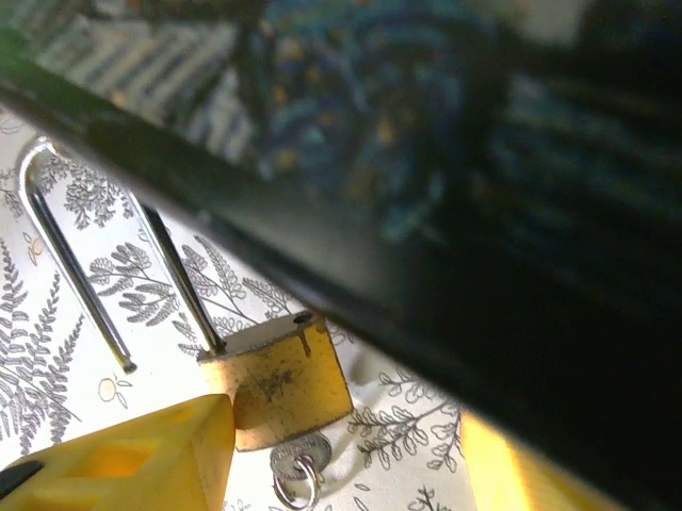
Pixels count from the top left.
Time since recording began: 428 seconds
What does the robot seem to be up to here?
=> It seems to be reaching toward or working with the items on a patterned surface, though the exact task isn't clear.
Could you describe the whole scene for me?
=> An open, worn brass padlock with a key in it lies on a white surface printed with leafy plant drawings. Yellow gripper parts show at the bottom, and a large, dark, blurry object close to the camera covers much of the upper right.
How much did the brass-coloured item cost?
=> I can't tell its price from a photo.
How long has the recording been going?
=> 428 seconds
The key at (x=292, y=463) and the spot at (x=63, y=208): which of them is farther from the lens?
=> the spot at (x=63, y=208)
